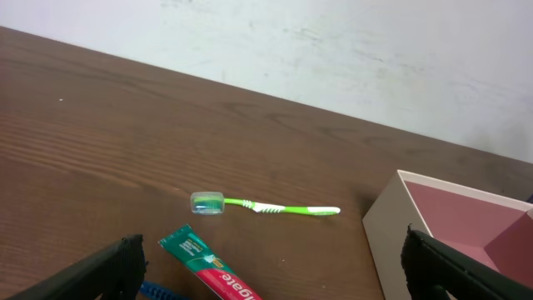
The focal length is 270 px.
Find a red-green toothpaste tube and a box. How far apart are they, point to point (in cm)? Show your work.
Red-green toothpaste tube: pixel (186, 246), depth ~ 25.5 cm
Box: pixel (480, 221), depth ~ 34.9 cm
Offset across the image ~ 35.4 cm
Depth offset = 34.9 - 25.5 = 9.4 cm
Total distance = sqrt(offset across the image**2 + depth offset**2) = sqrt(35.4**2 + 9.4**2) = 36.6 cm
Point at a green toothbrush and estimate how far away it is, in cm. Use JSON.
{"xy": [208, 201], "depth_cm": 30.7}
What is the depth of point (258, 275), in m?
0.264
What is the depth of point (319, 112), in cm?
61.5
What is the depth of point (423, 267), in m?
0.083
